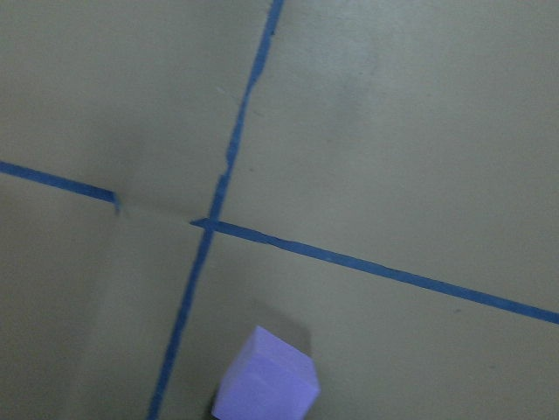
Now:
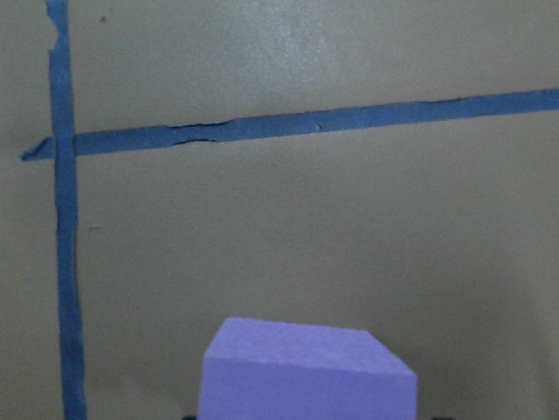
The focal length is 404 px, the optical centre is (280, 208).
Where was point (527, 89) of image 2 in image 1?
[433, 278]
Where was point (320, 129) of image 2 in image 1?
[330, 261]
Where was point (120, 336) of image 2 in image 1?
[206, 319]
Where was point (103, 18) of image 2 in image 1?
[251, 169]
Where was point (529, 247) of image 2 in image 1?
[401, 350]
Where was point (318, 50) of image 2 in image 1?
[344, 222]
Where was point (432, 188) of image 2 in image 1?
[369, 307]
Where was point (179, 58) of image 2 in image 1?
[278, 202]
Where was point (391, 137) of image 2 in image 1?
[361, 277]
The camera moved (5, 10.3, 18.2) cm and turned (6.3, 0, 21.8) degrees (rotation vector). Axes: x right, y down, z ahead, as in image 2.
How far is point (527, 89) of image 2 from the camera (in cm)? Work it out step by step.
Same point in image 1: (433, 278)
Lens distortion: small
With the camera's turn undone = (433, 278) rotated by (-6.3, 0, -21.8) degrees = (459, 260)
Shift in y = 260 − 89 = 171 px
Pixels from centre = 260 − 208 = 52 px
Depth = (focal length × move down − pixels from centre × move ahead) / shift = (404 × 10.3 − 52 × 18.2) / 171 = (4161.2 − 946.4) / 171 = 3214.8 / 171 = 18.8 cm
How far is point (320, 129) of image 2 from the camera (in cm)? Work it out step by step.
Same point in image 1: (330, 261)
Lens distortion: small
With the camera's turn undone = (330, 261) rotated by (-6.3, 0, -21.8) degrees = (356, 283)
Shift in y = 283 − 129 = 154 px
Pixels from centre = 283 − 208 = 75 px
Depth = (focal length × move down − pixels from centre × move ahead) / shift = (404 × 10.3 − 75 × 18.2) / 154 = (4161.2 − 1365) / 154 = 2796.2 / 154 = 18.2 cm
